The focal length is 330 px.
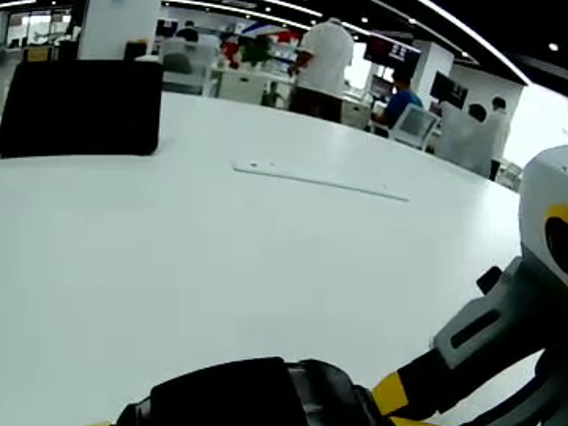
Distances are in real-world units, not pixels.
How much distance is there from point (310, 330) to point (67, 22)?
20.669 feet

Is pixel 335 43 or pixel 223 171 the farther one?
pixel 335 43

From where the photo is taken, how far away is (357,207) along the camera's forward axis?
1.459 feet

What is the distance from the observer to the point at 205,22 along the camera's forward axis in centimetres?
558.2

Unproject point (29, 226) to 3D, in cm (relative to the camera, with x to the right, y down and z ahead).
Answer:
(-21.2, 0.3, 22.3)

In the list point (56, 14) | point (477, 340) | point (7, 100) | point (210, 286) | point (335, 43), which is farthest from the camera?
point (56, 14)

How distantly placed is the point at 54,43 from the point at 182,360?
6.30 m

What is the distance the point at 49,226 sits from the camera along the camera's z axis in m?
0.23

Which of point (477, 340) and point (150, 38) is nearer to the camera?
point (477, 340)

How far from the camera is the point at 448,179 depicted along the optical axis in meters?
0.91

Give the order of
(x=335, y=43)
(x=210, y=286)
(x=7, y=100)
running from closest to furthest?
1. (x=210, y=286)
2. (x=7, y=100)
3. (x=335, y=43)

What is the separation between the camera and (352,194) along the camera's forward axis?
0.48 m

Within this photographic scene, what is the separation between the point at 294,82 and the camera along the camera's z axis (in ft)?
9.65

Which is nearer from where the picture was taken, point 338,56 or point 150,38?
point 338,56

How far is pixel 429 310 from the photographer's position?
0.897 ft

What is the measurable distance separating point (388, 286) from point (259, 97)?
318.8 centimetres

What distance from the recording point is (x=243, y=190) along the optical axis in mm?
388

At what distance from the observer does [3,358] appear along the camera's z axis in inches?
4.72

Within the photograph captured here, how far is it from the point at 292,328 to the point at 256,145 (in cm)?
41.5

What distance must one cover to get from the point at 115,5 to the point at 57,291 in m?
5.68

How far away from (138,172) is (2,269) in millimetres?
209

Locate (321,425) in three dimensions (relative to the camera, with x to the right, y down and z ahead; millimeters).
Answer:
(9, 48, 66)

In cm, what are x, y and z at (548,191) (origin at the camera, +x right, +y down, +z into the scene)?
(9.2, -1.2, 9.0)
